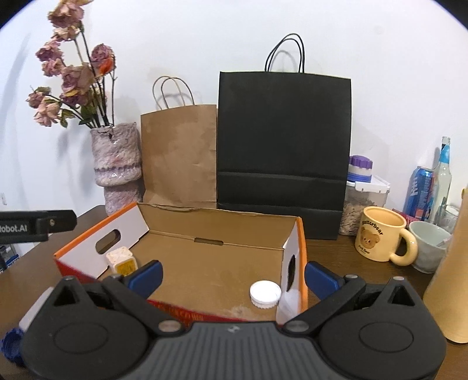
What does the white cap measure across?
Roughly 0.041 m.
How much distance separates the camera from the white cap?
0.267 m from the camera.
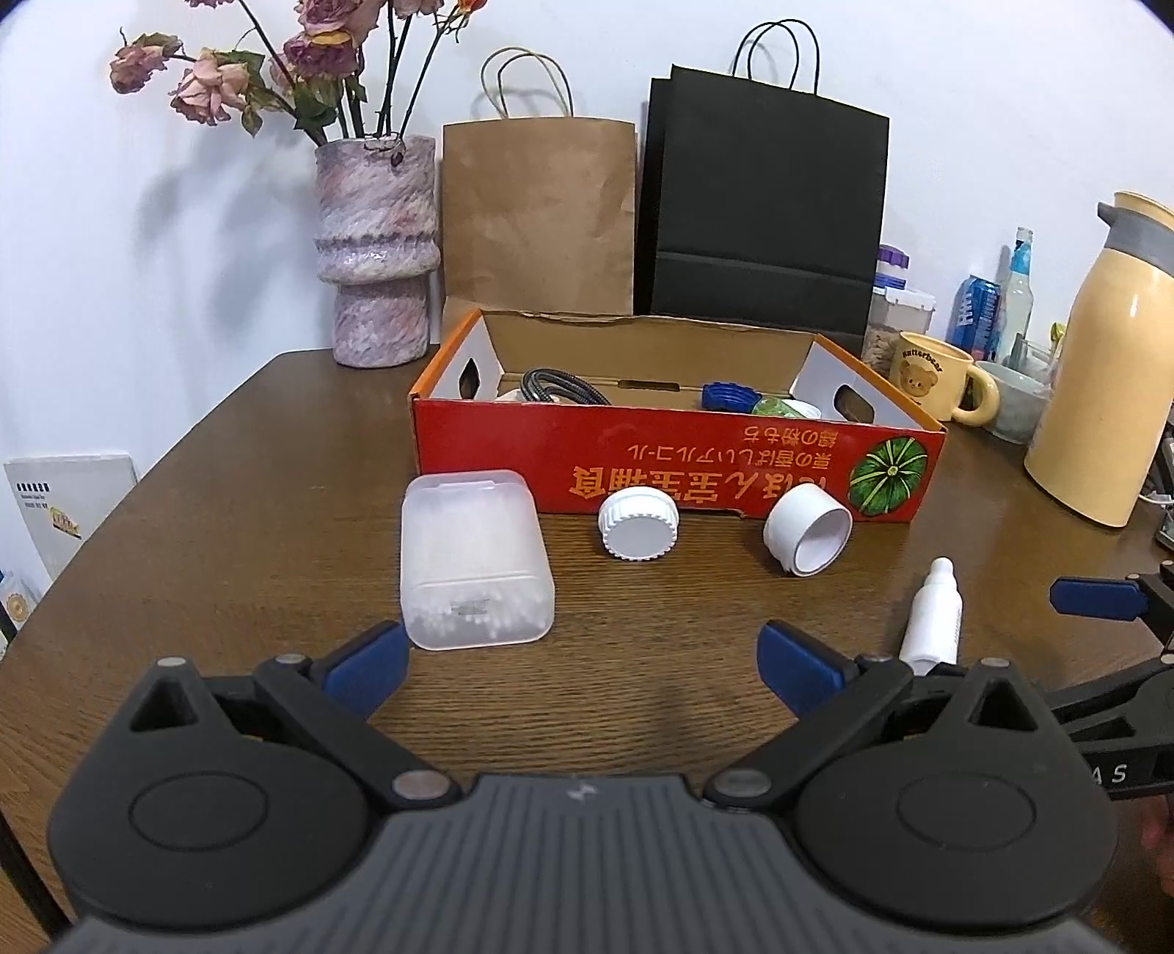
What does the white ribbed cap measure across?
Roughly 0.040 m.
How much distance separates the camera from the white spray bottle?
0.210 m from the camera.
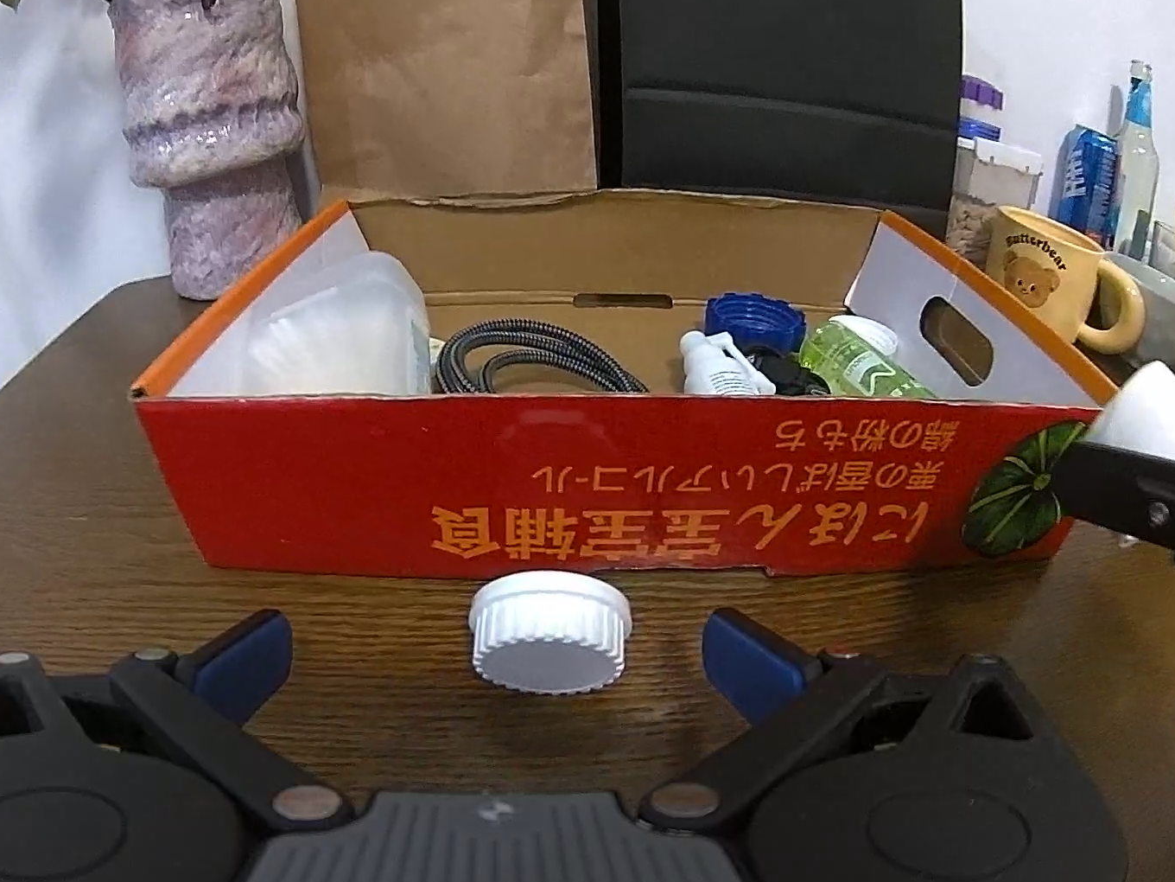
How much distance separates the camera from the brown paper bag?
0.370 m from the camera.
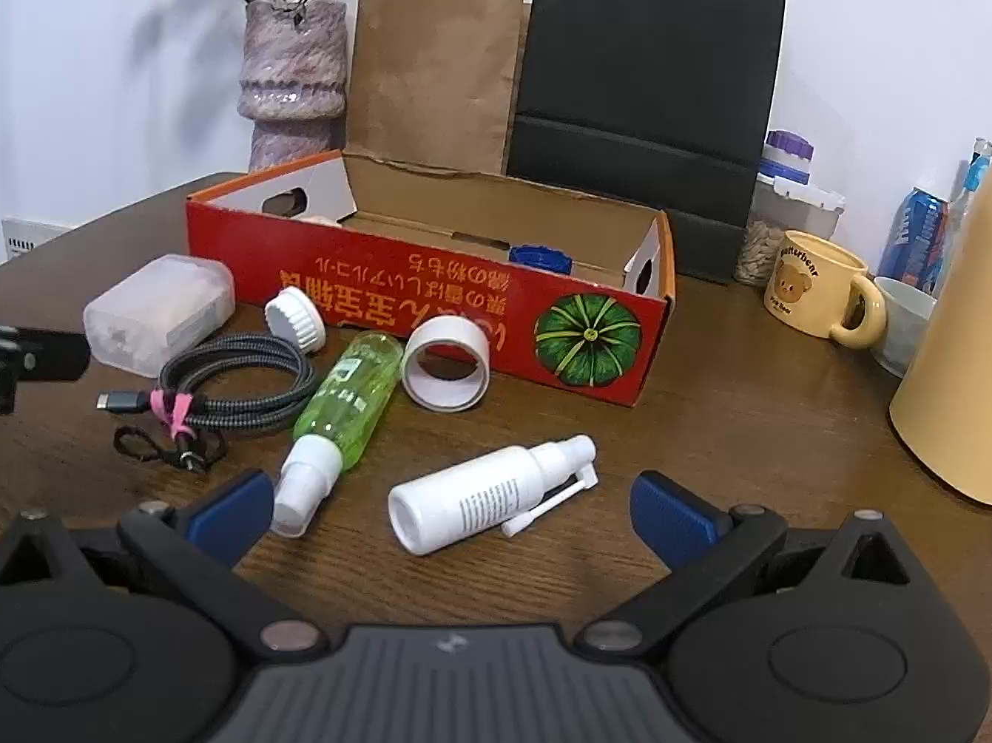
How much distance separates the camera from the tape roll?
0.319 m from the camera.
